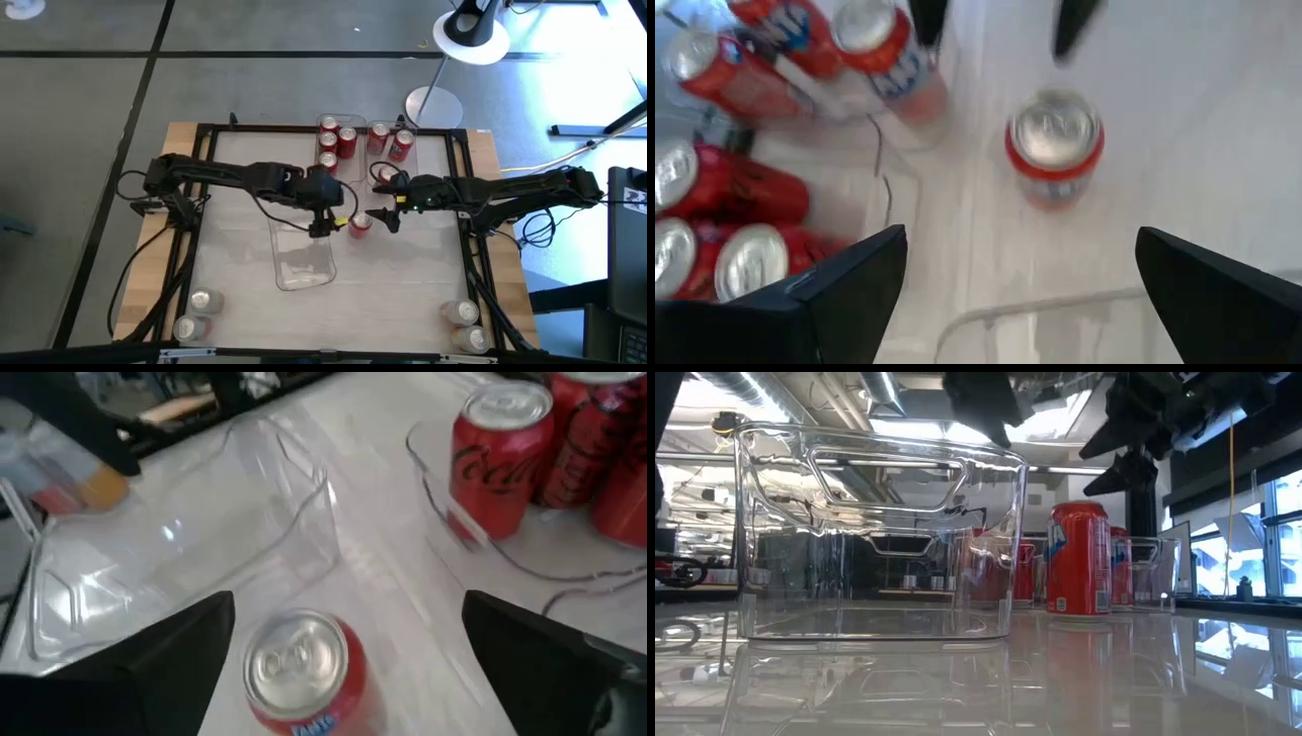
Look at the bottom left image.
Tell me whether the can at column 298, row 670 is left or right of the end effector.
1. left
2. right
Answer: 1. left
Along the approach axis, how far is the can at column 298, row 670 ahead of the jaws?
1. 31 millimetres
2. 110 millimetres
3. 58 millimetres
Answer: 1. 31 millimetres
